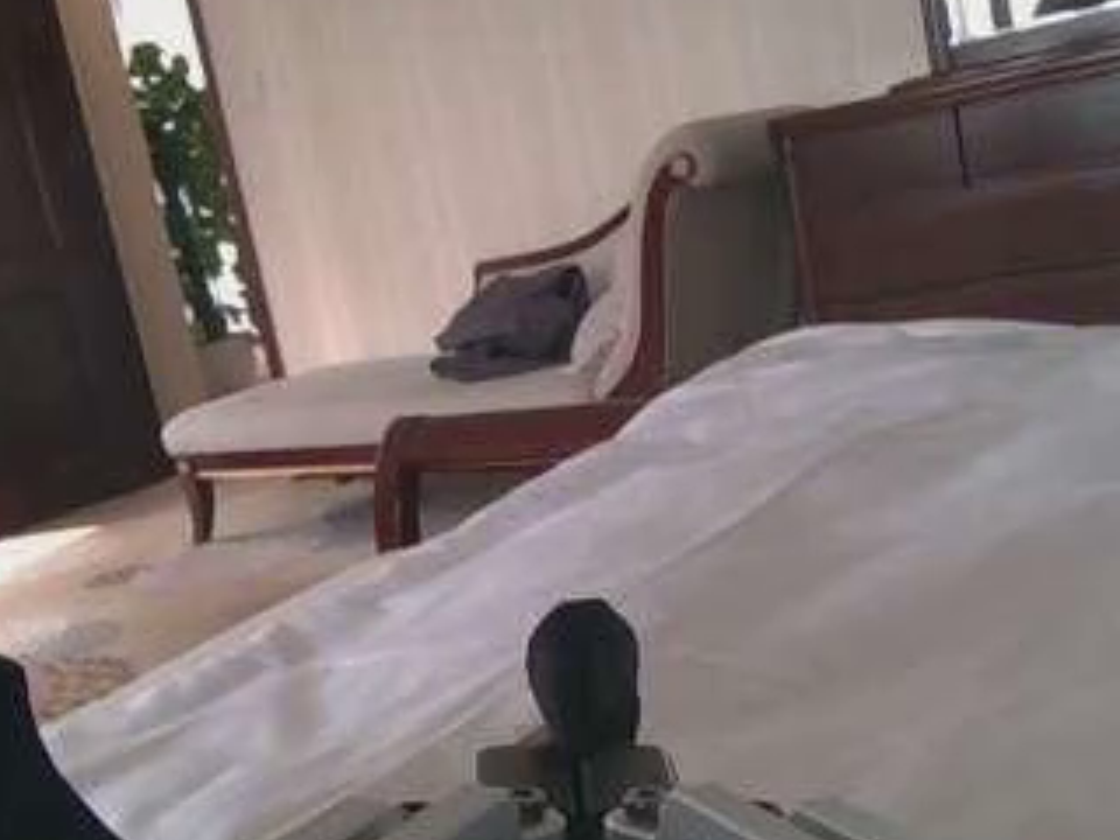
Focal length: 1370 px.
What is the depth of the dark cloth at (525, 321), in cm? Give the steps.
Actual size: about 38.8 cm
Opposite edges: (437, 339), (581, 311)
Apparent size = sqrt((581 - 437)^2 + (339 - 311)^2) = 147 px
Distance from the camera = focal length * actual size / apparent size = 1370 * 38.8 / 147 = 361.6 cm
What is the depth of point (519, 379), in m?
3.37
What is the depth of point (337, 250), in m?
4.45
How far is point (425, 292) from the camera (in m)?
4.30
